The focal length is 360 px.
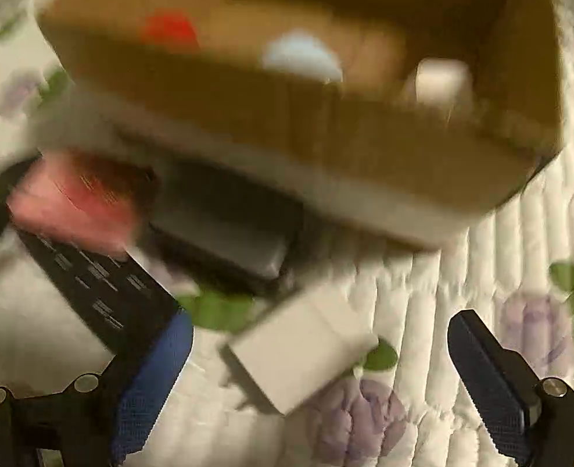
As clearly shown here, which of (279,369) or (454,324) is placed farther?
(279,369)

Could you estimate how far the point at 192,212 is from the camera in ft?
0.52

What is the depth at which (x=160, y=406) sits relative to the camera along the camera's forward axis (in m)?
0.08

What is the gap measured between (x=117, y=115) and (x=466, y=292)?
0.20 m

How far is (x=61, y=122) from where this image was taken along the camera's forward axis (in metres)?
0.21

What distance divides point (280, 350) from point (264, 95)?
10.0cm

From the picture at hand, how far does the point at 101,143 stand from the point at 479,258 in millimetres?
238

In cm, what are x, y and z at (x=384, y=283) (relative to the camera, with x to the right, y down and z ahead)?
(4.8, 2.5, 17.3)

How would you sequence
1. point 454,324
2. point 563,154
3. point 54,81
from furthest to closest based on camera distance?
point 54,81 → point 563,154 → point 454,324

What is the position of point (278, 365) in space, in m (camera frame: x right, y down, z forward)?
(-0.004, 0.055, 0.143)

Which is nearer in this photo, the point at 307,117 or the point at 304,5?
the point at 307,117

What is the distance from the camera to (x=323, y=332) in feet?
0.47

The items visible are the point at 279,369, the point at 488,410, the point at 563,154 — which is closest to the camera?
the point at 488,410

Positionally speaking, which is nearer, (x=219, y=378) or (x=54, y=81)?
(x=219, y=378)

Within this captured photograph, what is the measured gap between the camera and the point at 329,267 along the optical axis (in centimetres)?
17.8

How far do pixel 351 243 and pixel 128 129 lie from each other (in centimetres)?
14.0

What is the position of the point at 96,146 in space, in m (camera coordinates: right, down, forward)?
(-0.127, -0.054, 0.208)

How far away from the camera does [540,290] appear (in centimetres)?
14.7

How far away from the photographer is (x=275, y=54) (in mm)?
200

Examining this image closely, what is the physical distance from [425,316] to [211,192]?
117 mm

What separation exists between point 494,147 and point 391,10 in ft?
0.70

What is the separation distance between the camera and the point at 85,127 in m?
0.21

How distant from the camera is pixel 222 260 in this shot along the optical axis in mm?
153
